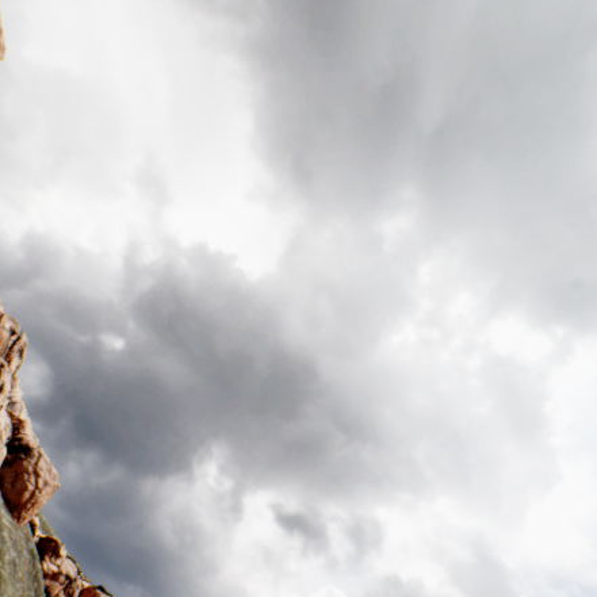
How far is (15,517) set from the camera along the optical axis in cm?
4770

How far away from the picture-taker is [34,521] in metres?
55.7

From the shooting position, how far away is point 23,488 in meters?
49.3

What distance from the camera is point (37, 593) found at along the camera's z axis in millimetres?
44708

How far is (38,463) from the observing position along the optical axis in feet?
172

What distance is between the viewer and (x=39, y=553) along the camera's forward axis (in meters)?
53.8

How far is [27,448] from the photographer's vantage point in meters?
52.5

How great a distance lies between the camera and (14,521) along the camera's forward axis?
47245mm

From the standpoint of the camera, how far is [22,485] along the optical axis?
1942 inches
